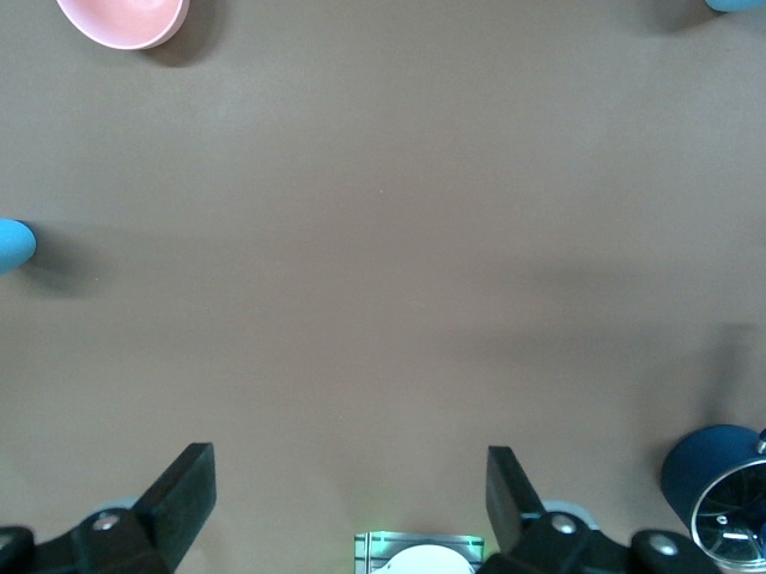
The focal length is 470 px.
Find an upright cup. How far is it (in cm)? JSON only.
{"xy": [12, 244], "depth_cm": 54.3}
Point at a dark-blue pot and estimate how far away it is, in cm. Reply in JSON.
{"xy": [712, 486], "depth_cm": 56.3}
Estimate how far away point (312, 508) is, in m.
0.692
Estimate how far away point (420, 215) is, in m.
0.564
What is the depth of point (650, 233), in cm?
56.3
